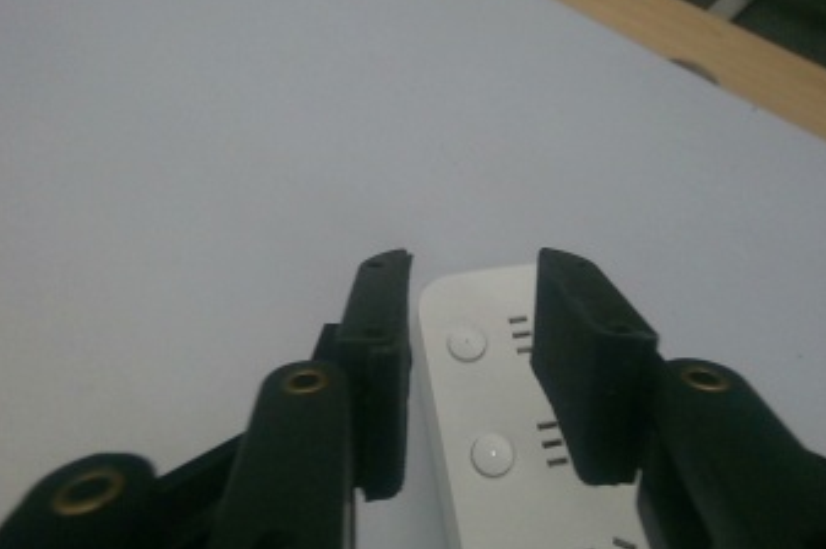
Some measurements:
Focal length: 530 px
Q1. Looking at the round button at (491, 449), how wide is it? Measure in mm. Roughly is fine. Just the number.
A1. 14

